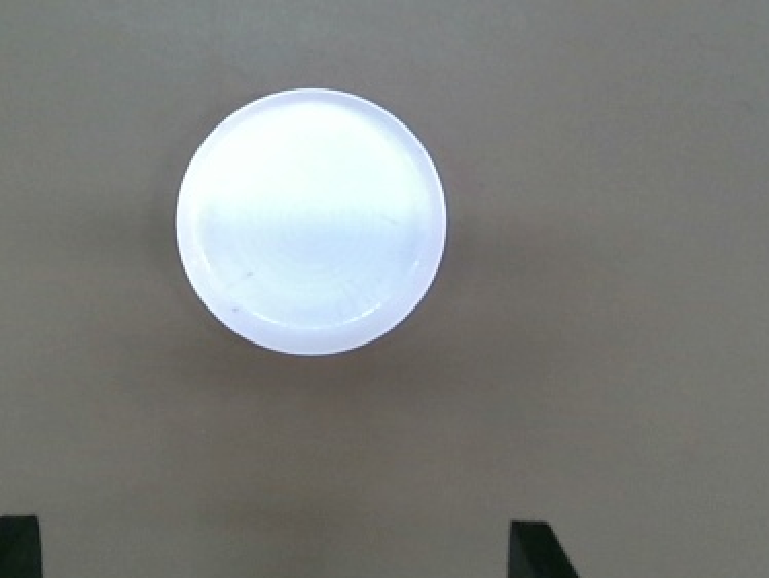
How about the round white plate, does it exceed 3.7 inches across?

yes

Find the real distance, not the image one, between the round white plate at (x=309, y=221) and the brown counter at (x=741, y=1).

13.2 inches

